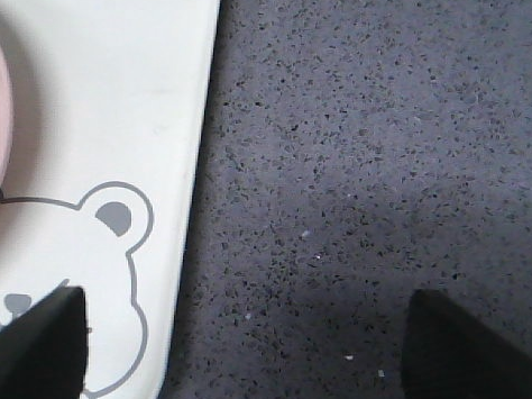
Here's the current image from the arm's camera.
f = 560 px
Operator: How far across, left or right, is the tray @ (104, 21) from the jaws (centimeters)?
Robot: 7.2 centimeters left, roughly.
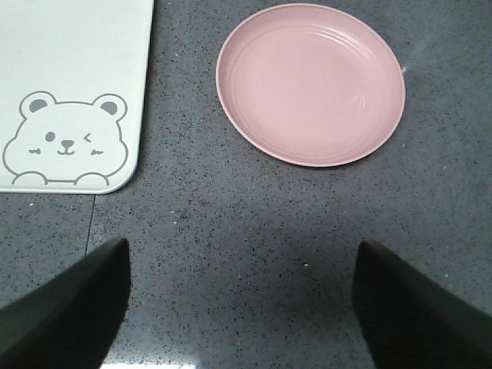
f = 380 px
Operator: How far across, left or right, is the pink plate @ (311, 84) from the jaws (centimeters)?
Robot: 7.7 centimeters right, roughly.
